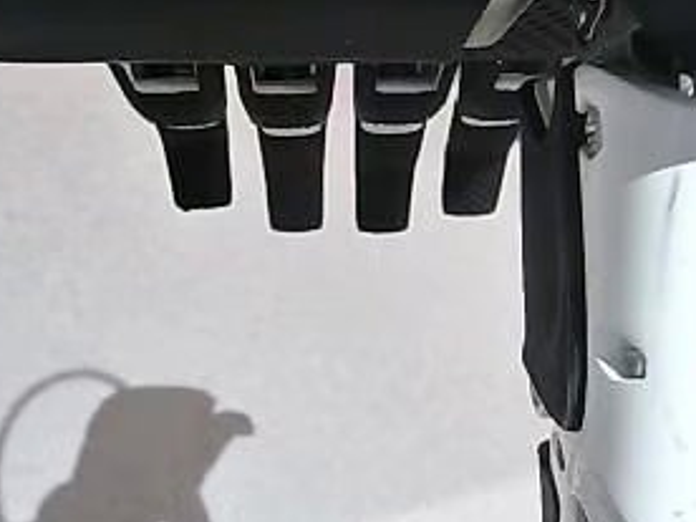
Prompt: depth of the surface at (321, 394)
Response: 64 centimetres

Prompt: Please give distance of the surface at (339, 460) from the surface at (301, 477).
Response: 3 centimetres

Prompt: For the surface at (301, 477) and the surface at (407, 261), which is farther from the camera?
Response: the surface at (407, 261)

